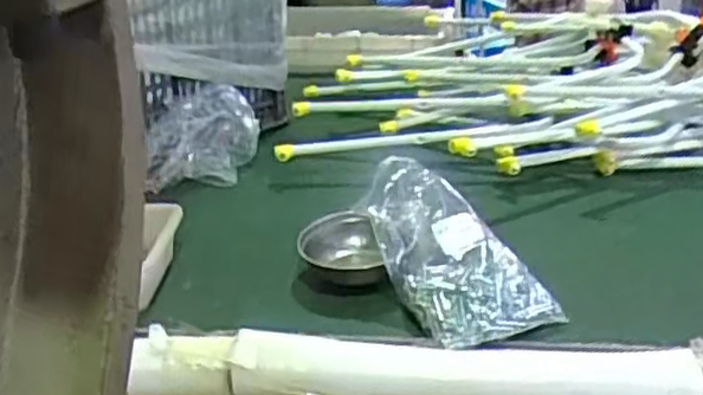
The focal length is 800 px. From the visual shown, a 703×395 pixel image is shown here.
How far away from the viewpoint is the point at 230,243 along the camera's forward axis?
1325 mm

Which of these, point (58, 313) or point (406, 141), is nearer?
point (58, 313)

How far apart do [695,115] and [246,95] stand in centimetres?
77.2

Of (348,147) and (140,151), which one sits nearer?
(140,151)

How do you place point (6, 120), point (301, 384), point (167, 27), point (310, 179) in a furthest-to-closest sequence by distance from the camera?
1. point (310, 179)
2. point (167, 27)
3. point (301, 384)
4. point (6, 120)

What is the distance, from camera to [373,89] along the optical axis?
169.3cm

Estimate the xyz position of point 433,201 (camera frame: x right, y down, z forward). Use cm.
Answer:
(10.3, 0.5, 100.3)

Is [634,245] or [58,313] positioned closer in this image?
[58,313]

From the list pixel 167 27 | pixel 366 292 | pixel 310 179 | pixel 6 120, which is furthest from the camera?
pixel 310 179

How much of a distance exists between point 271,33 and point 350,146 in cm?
24.8

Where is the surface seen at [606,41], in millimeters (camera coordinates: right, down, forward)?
(539, -329, 1691)

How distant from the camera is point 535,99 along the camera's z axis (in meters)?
1.403

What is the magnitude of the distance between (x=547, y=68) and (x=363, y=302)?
0.763 m

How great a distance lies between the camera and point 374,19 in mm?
2365

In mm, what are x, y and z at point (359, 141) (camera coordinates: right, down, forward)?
(13, -96, 1358)

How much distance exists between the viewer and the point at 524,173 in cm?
135.1

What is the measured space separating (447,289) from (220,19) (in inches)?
24.30

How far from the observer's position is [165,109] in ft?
4.390

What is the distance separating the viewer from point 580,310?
1204mm

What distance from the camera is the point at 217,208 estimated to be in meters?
1.316

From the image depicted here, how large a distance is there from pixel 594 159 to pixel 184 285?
718 millimetres

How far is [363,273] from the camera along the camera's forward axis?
0.990m

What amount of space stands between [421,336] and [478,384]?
118 mm
